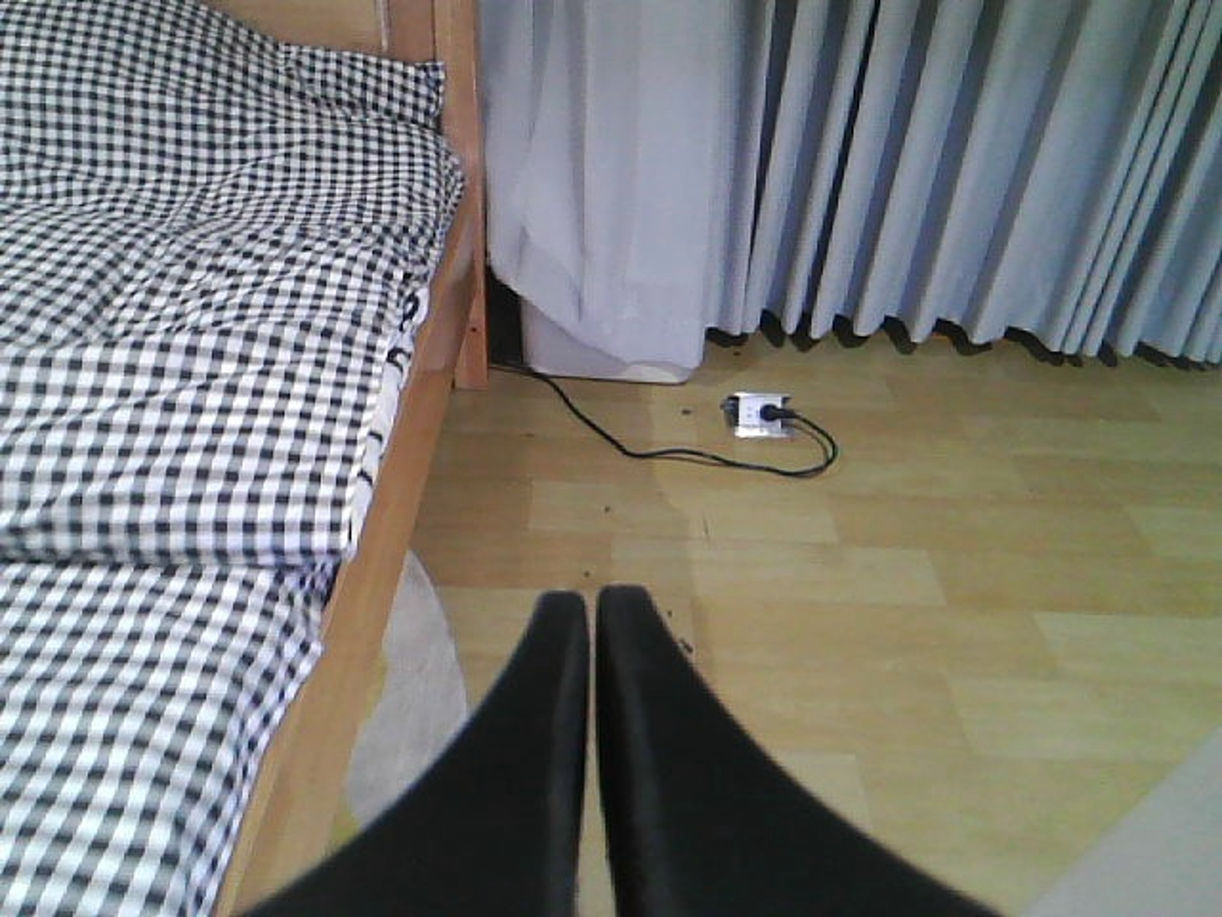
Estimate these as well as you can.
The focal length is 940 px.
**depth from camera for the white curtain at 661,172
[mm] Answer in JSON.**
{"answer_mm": 1642}

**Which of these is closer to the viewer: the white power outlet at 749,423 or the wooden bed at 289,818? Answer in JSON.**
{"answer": "wooden bed"}

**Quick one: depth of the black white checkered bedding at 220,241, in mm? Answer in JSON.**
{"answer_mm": 1015}

